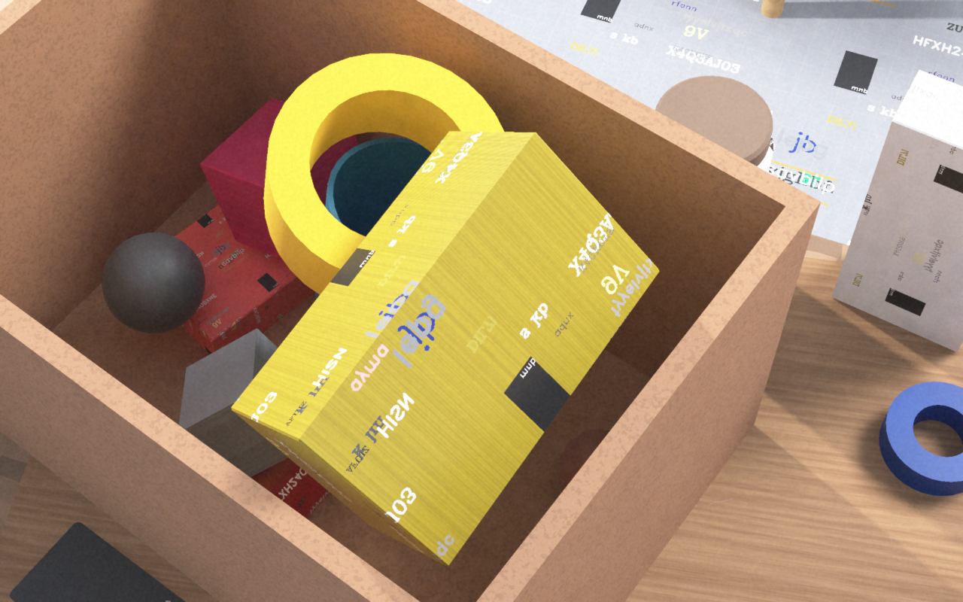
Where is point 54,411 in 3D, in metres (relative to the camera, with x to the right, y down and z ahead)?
(-0.200, 0.052, 0.681)

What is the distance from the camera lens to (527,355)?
60.3 cm

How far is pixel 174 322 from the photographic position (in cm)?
80.5

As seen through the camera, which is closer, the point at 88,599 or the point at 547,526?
the point at 547,526

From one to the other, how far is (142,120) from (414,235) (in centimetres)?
29.3

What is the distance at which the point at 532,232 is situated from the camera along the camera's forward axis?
59.8cm

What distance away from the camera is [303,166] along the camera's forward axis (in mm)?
665

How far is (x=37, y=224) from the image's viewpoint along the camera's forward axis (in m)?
0.804

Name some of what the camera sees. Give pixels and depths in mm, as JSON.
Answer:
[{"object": "ball", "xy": [153, 283], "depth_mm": 789}, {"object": "box", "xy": [450, 339], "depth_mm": 583}]

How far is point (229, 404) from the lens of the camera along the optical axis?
703 mm

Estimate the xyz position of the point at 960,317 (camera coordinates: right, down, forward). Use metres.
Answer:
(0.270, 0.009, 0.820)

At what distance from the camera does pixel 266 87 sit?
34.85 inches

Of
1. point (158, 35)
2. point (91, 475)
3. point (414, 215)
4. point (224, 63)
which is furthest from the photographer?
point (224, 63)

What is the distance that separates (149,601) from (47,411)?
142mm

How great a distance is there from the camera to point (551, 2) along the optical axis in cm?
194.3

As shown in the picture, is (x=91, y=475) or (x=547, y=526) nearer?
(x=547, y=526)

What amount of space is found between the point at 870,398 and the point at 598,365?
15.7 centimetres

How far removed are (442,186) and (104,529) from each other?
12.57 inches
